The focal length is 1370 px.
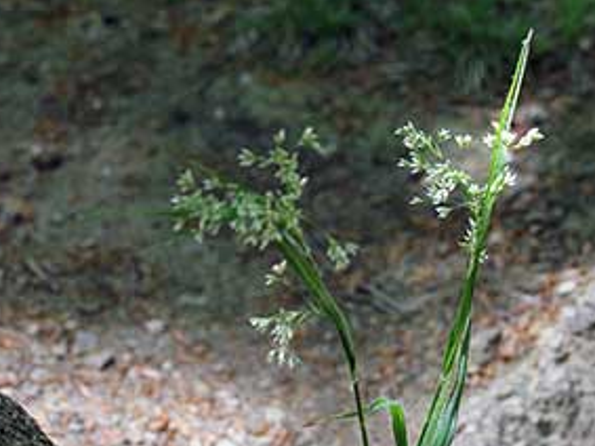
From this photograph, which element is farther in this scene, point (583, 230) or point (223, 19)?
point (223, 19)

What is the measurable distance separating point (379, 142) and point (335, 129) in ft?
0.40

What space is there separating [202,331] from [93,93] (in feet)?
2.98

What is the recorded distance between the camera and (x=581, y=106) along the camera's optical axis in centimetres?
335

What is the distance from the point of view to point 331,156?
3.38 metres

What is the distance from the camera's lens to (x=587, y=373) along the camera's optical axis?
2691 millimetres

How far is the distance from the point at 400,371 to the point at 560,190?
63 centimetres

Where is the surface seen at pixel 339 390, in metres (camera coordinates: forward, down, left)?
(2.86, 0.35, -0.09)

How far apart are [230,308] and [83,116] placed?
79 centimetres

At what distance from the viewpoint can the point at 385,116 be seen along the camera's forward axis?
3.45 meters

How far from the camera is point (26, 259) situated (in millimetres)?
3210

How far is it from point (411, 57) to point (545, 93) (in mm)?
393

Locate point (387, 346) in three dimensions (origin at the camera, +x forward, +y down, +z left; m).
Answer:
(2.93, 0.26, -0.19)

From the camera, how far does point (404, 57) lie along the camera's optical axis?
361 cm

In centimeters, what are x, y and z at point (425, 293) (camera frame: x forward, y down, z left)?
(303, 16, -29)

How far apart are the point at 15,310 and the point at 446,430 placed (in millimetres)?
1506

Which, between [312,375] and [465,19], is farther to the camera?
[465,19]

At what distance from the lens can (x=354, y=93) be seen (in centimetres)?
354

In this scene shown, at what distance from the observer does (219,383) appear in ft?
9.48

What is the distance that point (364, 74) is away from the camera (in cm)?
359

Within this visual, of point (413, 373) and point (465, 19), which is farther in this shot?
point (465, 19)
